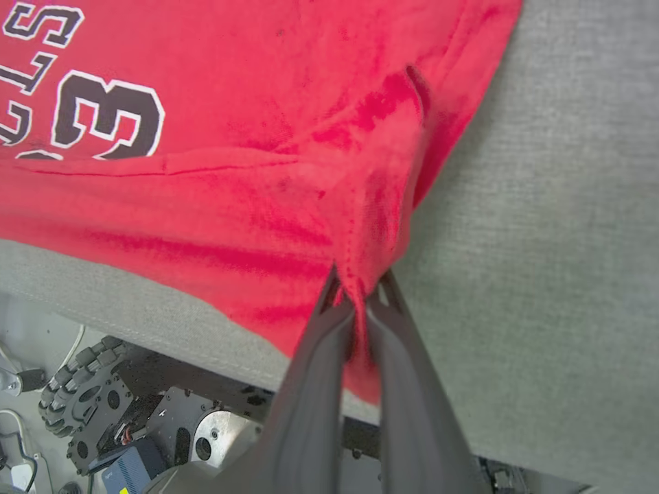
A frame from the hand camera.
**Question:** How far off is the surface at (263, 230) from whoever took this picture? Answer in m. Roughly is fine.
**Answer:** Roughly 0.14 m.

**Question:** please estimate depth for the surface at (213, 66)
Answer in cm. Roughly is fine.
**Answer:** I'd estimate 15 cm.

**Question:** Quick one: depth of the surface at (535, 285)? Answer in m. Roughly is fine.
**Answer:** About 0.11 m from the camera.

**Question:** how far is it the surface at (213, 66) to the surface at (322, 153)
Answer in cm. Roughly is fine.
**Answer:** Roughly 7 cm in a straight line.

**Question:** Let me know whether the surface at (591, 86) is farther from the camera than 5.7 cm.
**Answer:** yes

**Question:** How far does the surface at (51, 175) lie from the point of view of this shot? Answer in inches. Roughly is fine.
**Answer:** It's about 7 in away.

